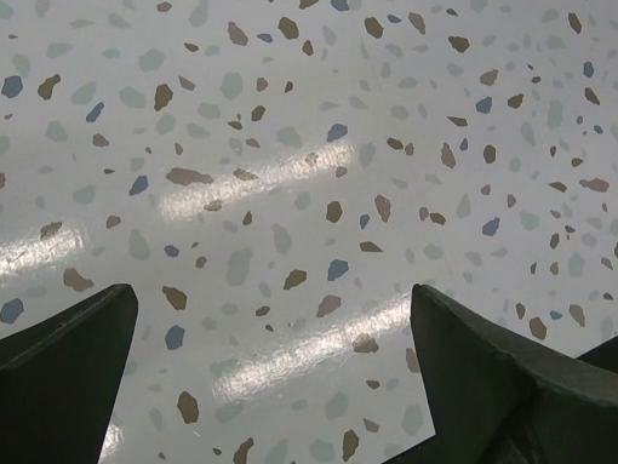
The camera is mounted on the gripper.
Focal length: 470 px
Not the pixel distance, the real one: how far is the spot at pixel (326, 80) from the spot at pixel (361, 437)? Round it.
Approximately 26 cm.
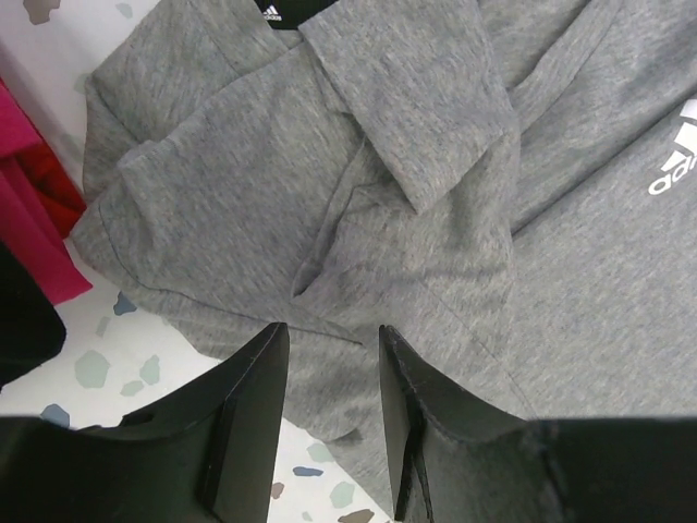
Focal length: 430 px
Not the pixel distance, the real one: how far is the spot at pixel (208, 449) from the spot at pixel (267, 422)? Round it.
Approximately 5 cm.
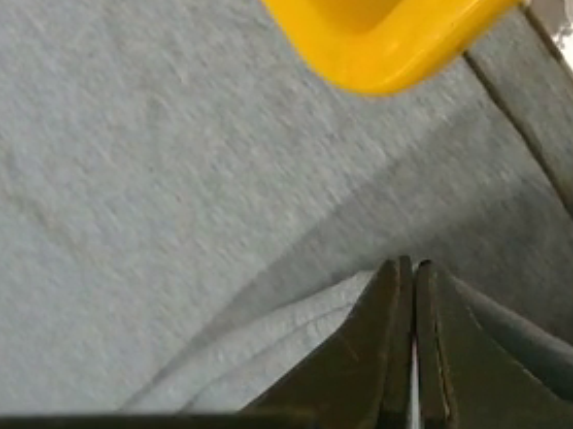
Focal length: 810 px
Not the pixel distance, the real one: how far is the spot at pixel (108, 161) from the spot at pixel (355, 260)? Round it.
Approximately 13 cm.
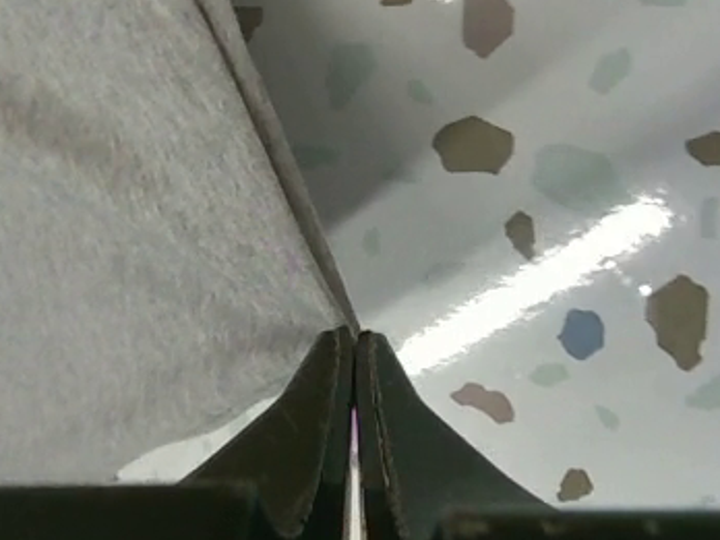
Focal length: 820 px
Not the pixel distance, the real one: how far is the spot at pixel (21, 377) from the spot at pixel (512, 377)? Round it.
Approximately 21 cm.
